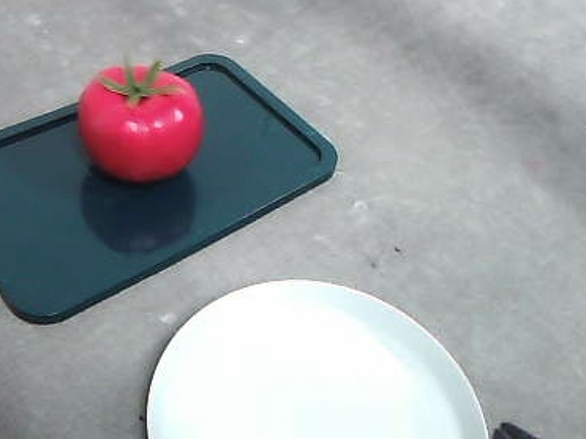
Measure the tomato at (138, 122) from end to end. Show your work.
Real size ≈ 8.4 cm
Edge pixels: (79, 129), (203, 116)
Size in pixels = √((203 − 79)² + (129 − 116)²) = 125 px
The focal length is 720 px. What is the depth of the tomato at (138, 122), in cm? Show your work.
Distance = focal length × real size / size in pixels = 720 × 8.4 / 125 = 48.4 cm
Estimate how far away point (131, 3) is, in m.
0.66
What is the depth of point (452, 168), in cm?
56.1
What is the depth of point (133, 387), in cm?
40.7
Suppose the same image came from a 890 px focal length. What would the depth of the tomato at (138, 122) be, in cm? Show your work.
Distance = focal length × real size / size in pixels = 890 × 8.4 / 125 = 59.8 cm
